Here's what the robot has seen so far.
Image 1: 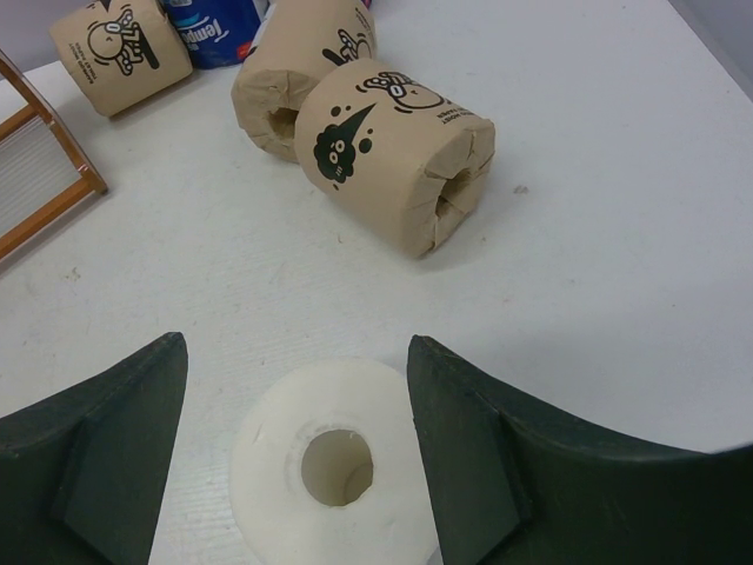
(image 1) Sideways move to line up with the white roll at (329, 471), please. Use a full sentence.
I need to move sideways to line up with the white roll at (329, 471), and the move is 0.6 inches right.
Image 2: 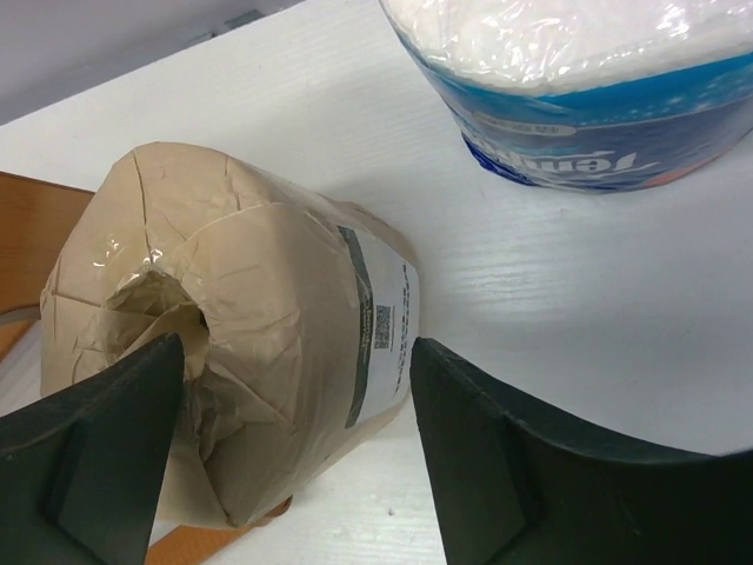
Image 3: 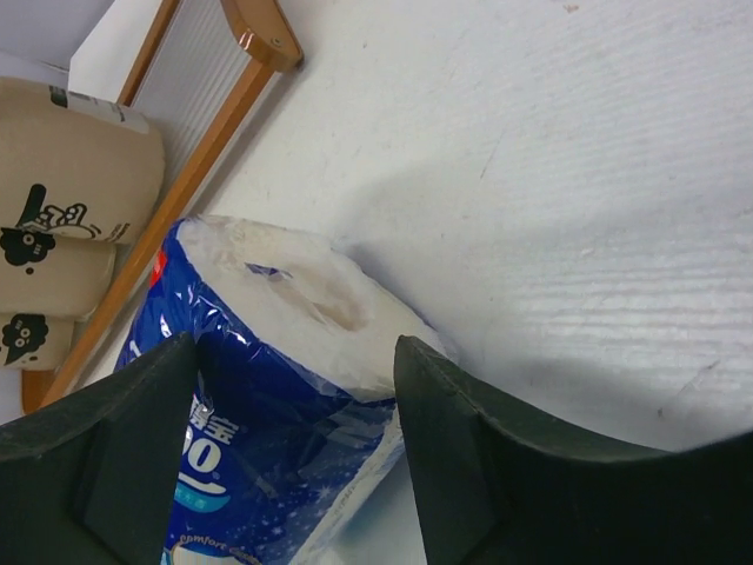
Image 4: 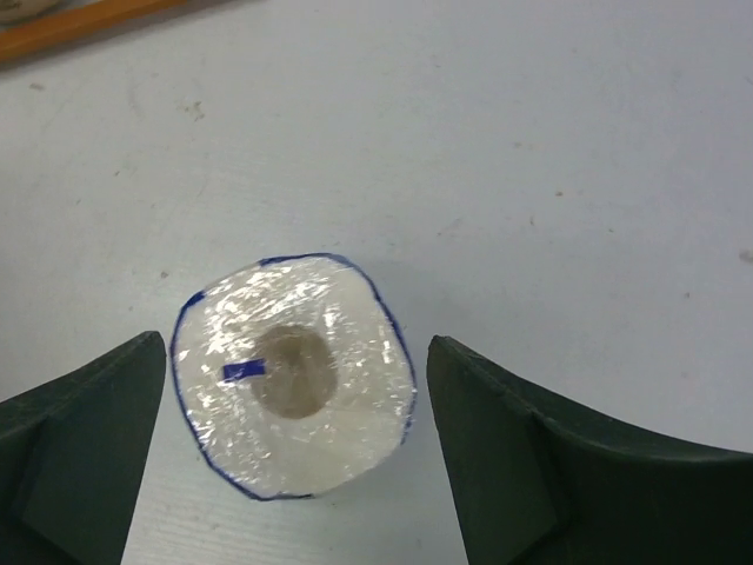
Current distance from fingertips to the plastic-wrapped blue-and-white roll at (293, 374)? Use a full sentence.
The Euclidean distance from the gripper fingertips to the plastic-wrapped blue-and-white roll at (293, 374) is 2.9 inches.
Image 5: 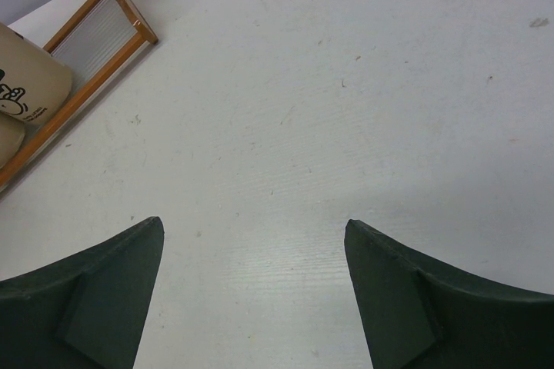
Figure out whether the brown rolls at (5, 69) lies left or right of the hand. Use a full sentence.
Relative to the gripper, the brown rolls at (5, 69) is on the left.
